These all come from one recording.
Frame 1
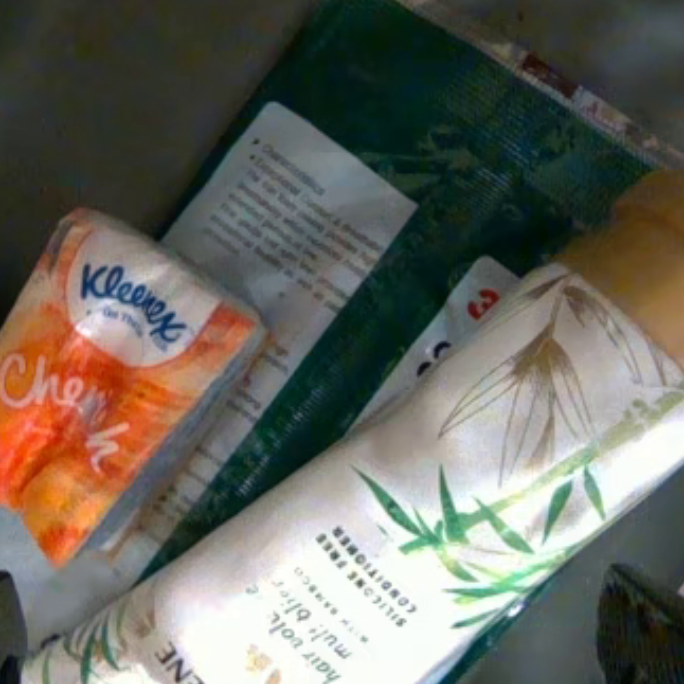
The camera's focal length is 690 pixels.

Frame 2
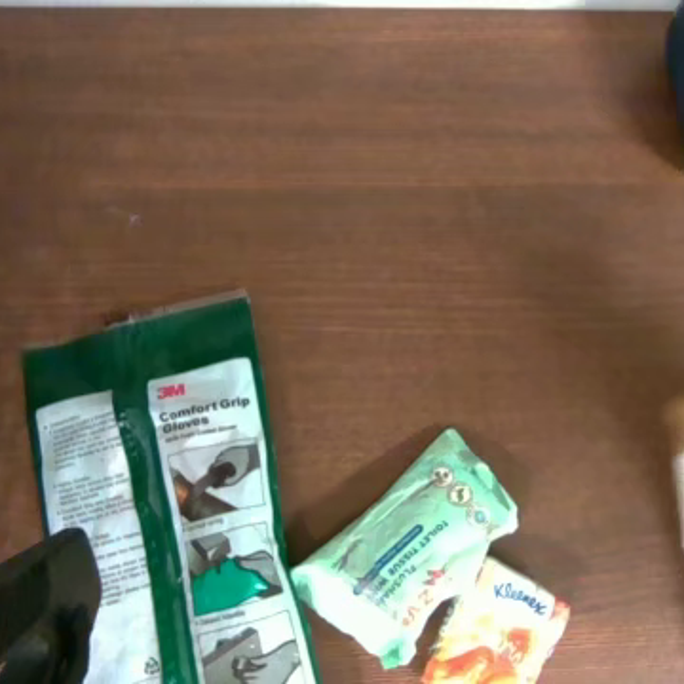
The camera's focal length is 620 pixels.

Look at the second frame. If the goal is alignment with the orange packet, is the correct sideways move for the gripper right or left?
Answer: right
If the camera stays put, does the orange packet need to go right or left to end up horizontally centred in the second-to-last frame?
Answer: right
